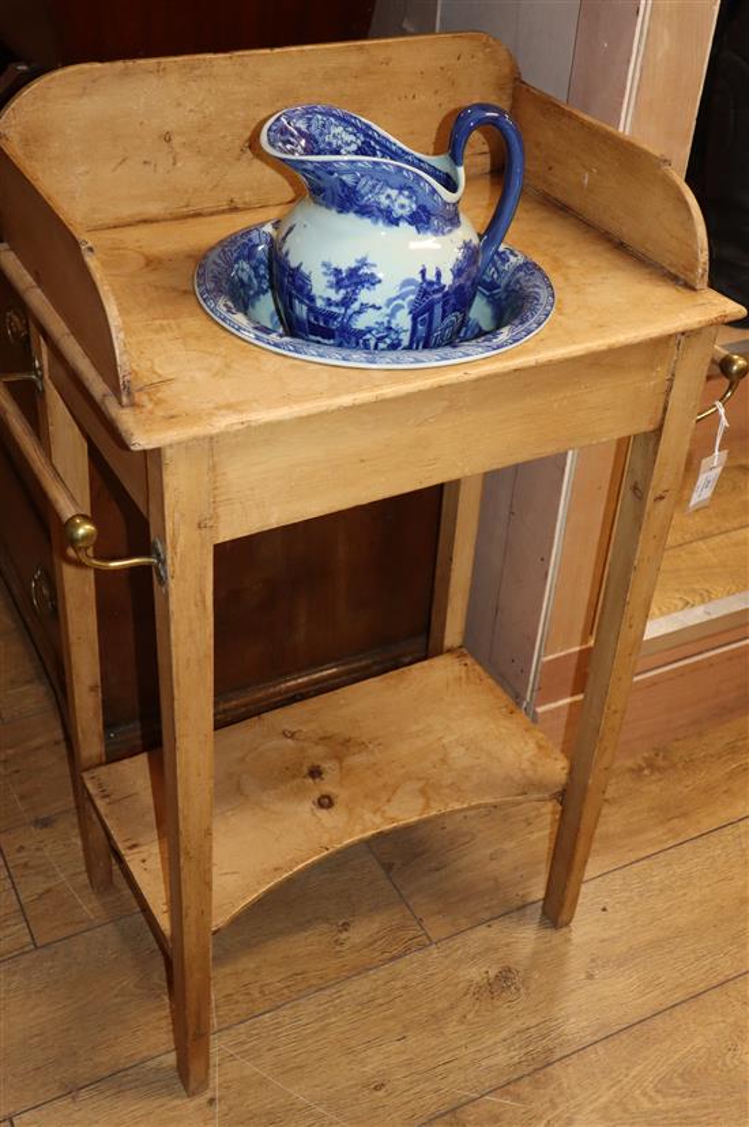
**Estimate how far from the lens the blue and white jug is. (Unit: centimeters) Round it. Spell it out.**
two hundred centimetres

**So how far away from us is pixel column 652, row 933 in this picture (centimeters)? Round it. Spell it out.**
two hundred seventy-five centimetres

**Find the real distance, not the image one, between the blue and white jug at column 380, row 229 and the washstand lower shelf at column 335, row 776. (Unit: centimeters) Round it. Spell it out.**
eighty-eight centimetres

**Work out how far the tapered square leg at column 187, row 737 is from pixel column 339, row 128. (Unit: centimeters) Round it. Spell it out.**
sixty-seven centimetres

